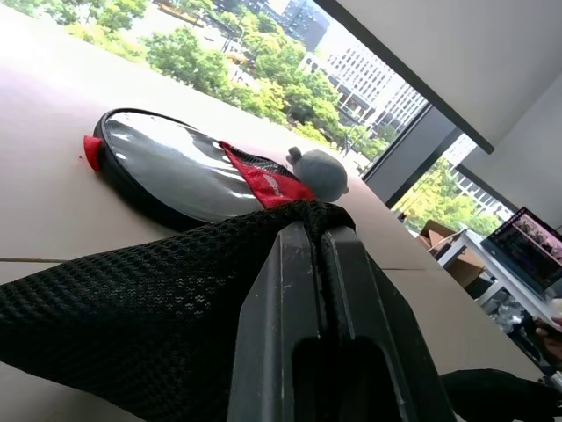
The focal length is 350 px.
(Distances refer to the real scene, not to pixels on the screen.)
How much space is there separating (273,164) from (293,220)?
40.2 cm

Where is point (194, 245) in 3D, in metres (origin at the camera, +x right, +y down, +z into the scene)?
(-0.028, 0.011, 0.111)

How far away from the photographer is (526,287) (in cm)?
96.9

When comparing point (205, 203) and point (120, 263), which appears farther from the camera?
point (205, 203)

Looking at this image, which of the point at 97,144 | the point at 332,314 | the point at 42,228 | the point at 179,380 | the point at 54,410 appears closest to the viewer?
the point at 332,314

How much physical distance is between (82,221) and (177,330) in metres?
0.174

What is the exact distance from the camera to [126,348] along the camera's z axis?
107 millimetres

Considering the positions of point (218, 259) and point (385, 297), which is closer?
point (385, 297)

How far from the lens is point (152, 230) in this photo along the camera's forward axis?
268 millimetres

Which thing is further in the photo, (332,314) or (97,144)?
(97,144)

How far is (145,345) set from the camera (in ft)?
0.338

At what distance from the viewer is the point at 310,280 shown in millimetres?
67

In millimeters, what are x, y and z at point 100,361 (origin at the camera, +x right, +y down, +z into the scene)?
(-60, 50, 114)

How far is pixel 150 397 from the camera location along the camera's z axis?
0.113 metres

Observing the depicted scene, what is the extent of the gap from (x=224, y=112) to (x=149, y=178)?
0.353 m

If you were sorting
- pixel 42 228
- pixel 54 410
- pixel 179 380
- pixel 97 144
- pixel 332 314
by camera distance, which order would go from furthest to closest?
1. pixel 97 144
2. pixel 42 228
3. pixel 54 410
4. pixel 179 380
5. pixel 332 314

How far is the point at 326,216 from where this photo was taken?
0.097 m

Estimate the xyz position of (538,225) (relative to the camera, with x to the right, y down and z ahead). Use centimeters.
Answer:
(75.2, 3.7, 100.2)

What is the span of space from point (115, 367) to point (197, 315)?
0.042 metres

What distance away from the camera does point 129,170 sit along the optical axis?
0.919 ft

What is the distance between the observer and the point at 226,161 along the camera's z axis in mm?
417

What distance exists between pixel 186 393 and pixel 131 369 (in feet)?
0.069
